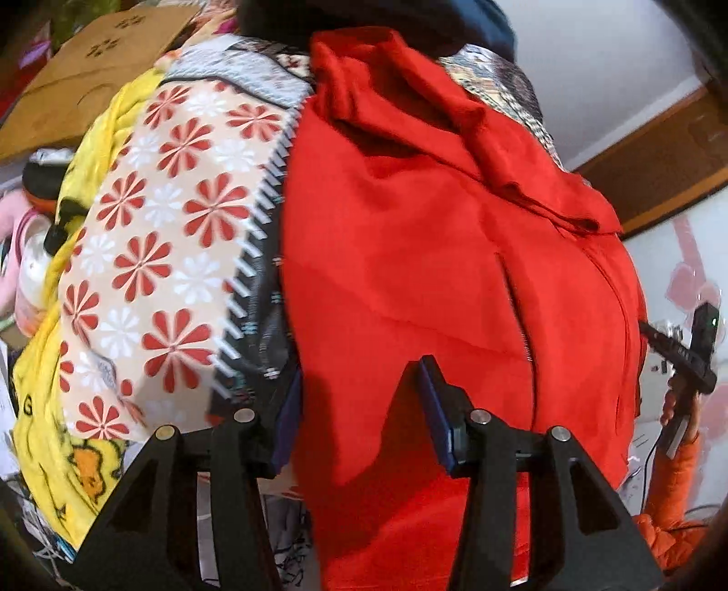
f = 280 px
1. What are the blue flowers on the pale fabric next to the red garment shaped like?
The flowers are red and white, not blue.
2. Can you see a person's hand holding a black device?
Yes, a hand on the right side is holding a black device.
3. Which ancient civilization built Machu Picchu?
The Inca.
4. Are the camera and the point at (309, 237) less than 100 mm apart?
Nope
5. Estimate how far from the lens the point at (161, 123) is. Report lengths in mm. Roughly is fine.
126 mm
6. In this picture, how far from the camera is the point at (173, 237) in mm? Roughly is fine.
123 mm
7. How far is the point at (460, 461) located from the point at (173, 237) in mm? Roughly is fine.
162 mm
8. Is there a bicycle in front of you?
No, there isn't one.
